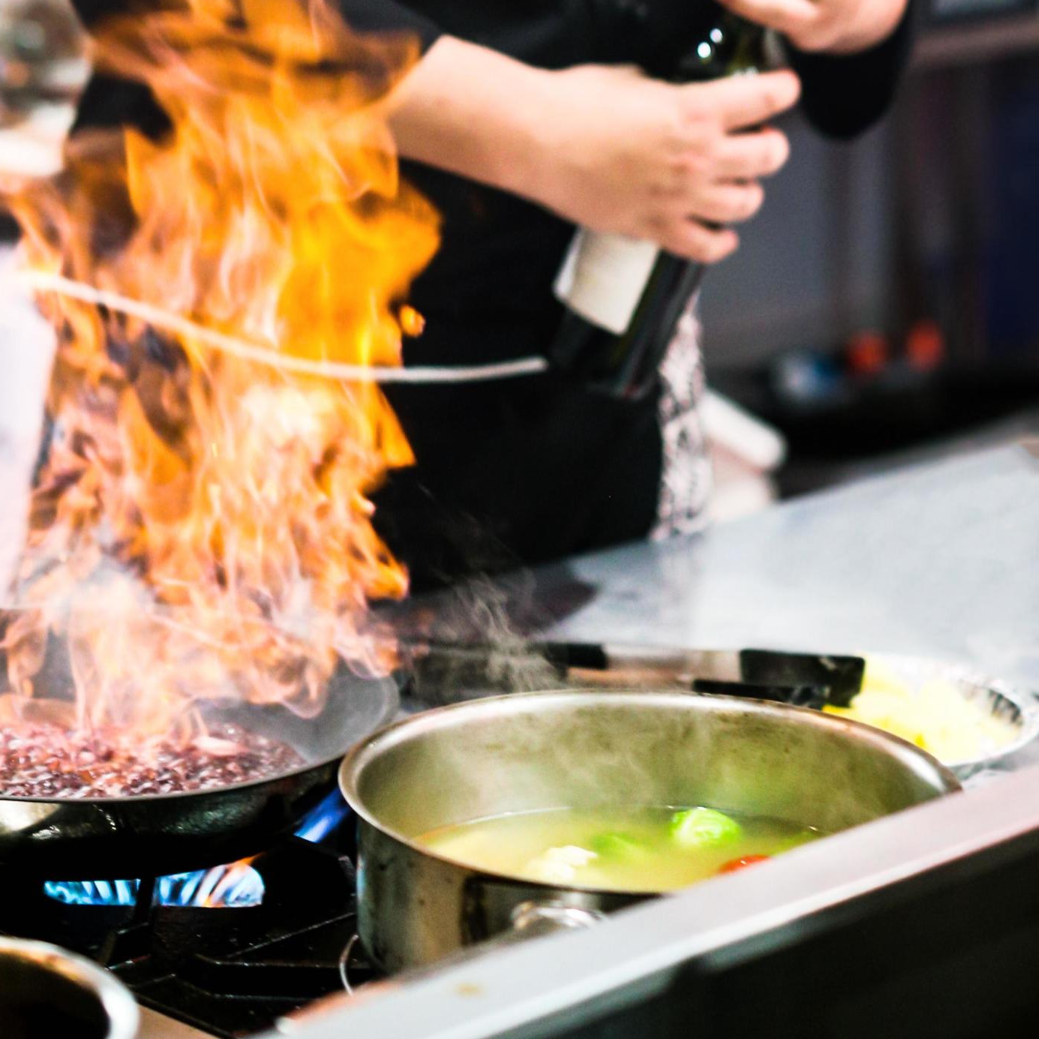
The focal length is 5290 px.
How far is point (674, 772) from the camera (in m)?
2.933
